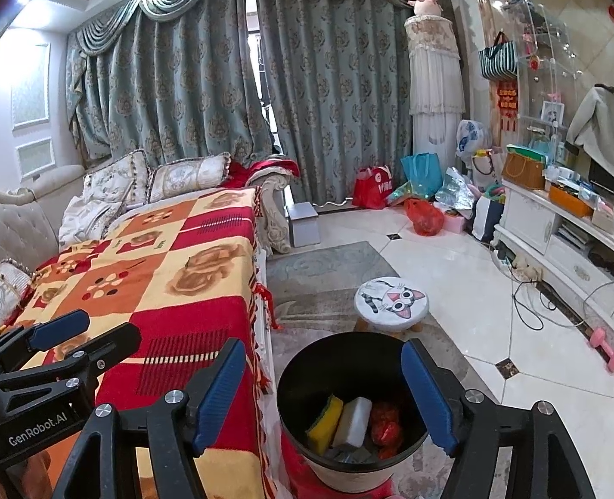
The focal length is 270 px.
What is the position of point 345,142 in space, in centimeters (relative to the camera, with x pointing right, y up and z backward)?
(31.8, 93.3, -215.7)

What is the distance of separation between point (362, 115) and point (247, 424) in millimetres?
2345

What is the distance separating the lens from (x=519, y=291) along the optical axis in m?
1.028

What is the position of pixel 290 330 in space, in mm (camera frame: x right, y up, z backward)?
(-68, -319, -1023)

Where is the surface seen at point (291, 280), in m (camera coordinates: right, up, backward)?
(-0.079, -0.156, -1.334)

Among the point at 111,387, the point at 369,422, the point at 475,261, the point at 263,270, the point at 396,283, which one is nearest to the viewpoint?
the point at 111,387

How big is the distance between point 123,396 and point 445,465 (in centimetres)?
75.8

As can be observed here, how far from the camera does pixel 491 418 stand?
55 millimetres

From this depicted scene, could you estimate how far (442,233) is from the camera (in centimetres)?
167.4

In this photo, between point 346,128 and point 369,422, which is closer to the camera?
point 369,422

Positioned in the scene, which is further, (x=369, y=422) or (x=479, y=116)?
(x=479, y=116)

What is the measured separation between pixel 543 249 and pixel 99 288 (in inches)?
74.04

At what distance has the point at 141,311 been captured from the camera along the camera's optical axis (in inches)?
16.99

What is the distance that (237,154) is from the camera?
6.168 ft

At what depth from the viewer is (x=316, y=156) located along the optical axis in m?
2.139

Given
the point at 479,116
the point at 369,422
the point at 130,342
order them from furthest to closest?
1. the point at 479,116
2. the point at 369,422
3. the point at 130,342

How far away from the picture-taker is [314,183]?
7.364 feet

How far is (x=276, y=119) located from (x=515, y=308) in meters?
2.028

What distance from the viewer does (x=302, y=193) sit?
2.237 meters

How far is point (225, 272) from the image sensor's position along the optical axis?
20.52 inches

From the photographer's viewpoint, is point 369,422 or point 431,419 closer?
point 431,419

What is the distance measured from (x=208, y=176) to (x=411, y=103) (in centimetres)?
175.4

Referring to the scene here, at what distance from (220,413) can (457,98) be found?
97.55 inches
